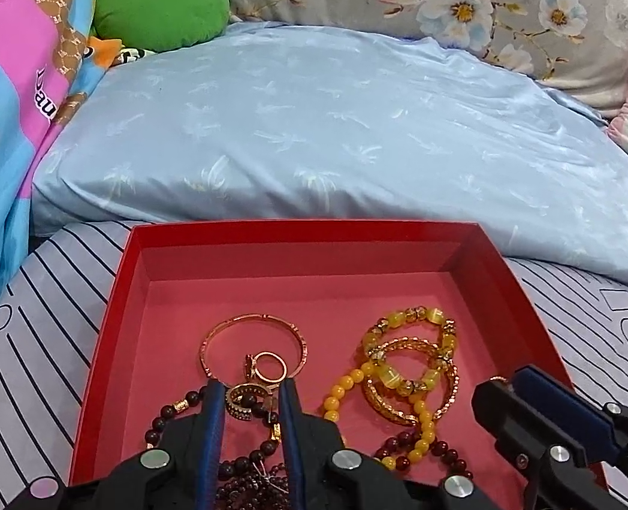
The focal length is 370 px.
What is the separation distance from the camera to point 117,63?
0.57 m

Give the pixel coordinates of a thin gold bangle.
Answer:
(285, 323)

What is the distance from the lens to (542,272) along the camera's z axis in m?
0.30

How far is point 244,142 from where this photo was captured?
0.32m

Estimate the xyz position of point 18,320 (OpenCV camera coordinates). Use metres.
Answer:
(-0.207, 0.042, 0.196)

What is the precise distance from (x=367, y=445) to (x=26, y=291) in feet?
0.86

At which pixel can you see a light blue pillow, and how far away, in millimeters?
(309, 124), 374 millimeters

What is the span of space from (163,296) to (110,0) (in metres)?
0.73

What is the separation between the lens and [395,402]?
0.19 meters

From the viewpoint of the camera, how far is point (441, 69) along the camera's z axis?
72.1 centimetres

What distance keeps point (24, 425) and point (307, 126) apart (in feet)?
1.17

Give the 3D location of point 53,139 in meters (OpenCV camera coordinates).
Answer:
(-0.273, -0.136, 0.313)

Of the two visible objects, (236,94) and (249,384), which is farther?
(236,94)

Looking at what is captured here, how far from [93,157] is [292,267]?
0.22m

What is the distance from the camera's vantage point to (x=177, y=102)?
397mm

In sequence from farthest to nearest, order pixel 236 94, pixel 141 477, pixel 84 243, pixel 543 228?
pixel 236 94, pixel 543 228, pixel 84 243, pixel 141 477

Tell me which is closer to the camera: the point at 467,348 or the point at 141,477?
the point at 141,477

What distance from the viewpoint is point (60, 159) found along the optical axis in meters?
0.29

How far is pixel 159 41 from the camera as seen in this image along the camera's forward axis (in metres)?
0.65

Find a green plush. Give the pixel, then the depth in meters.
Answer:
(159,0), 0.615 meters

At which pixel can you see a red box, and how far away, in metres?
(369, 229), 0.240 metres
